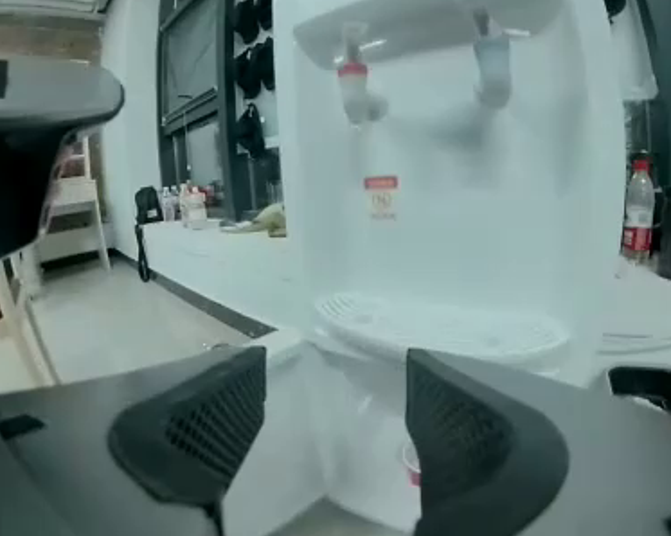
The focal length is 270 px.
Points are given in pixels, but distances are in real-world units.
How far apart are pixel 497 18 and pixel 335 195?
0.221 m

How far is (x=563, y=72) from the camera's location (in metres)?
0.129

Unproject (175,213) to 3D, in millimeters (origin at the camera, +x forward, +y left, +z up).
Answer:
(1639, 1071, 337)

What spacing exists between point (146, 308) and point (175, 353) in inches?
20.57

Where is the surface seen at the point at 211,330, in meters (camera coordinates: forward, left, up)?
(1.103, 0.521, -0.272)

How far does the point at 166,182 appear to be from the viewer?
1.797m

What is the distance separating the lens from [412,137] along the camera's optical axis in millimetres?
216

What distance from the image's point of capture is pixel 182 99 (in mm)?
1418

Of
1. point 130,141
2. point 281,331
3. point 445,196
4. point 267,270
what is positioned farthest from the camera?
point 130,141

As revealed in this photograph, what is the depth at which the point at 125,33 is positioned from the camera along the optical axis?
1235 mm

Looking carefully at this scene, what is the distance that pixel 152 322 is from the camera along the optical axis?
1.165 meters

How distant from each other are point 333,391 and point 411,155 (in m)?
0.308

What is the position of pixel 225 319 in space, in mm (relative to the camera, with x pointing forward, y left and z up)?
(1129, 466, -227)

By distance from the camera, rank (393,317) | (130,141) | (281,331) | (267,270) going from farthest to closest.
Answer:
(130,141)
(267,270)
(281,331)
(393,317)

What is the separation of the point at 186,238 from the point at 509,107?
1308mm

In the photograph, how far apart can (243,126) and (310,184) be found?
1.157m

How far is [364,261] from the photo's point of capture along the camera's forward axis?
27.8 cm

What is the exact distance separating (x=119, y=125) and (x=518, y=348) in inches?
95.45

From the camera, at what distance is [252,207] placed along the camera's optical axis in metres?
1.371

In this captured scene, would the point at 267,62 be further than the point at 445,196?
Yes

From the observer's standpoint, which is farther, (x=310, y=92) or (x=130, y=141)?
(x=130, y=141)

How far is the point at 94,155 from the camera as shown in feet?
6.658
